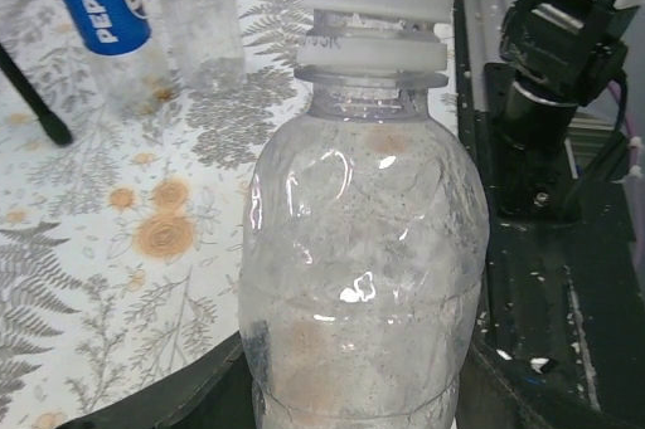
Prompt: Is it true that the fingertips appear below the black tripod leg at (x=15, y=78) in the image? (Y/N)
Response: Y

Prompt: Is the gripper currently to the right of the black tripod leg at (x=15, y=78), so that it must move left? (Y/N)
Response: Y

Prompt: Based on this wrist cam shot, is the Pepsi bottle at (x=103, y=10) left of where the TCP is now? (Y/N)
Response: Y

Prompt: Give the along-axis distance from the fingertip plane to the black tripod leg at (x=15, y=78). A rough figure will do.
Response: 0.29 m

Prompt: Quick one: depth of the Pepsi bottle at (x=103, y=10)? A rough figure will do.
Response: 0.37 m

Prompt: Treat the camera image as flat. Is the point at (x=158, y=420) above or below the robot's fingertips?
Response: below

